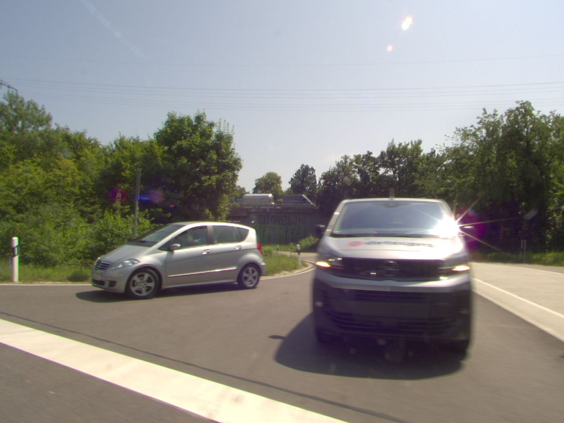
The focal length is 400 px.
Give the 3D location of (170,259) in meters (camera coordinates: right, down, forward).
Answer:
(-2.29, 0.96, 8.48)

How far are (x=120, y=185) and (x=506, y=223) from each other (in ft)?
97.2

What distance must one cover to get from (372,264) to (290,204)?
59.2 meters

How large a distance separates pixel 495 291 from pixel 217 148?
696 inches

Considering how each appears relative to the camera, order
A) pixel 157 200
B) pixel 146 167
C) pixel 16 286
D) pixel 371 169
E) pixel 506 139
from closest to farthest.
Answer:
1. pixel 16 286
2. pixel 157 200
3. pixel 146 167
4. pixel 506 139
5. pixel 371 169

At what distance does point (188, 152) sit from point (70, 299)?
1531 cm

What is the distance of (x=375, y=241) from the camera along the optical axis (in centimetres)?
462

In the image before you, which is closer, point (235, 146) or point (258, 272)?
point (258, 272)

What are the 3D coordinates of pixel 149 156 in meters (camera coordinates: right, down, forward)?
(-7.46, -3.00, 23.24)

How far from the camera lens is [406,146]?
52.6 metres

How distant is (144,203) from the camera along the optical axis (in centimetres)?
2565

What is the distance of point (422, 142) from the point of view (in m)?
55.0

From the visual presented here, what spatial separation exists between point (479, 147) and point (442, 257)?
35.8m

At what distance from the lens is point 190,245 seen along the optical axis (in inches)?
386

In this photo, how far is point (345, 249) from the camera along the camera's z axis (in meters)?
4.52

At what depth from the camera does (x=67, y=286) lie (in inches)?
387

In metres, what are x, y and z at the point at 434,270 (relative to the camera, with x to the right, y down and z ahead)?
(1.58, 0.59, 4.01)

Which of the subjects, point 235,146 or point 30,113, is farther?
point 30,113

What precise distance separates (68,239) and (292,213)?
47.1 metres

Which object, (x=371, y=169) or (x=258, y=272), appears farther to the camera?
(x=371, y=169)

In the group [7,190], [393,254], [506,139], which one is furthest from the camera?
[506,139]

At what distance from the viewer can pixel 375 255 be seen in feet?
13.8

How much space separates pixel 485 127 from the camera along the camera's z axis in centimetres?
3031
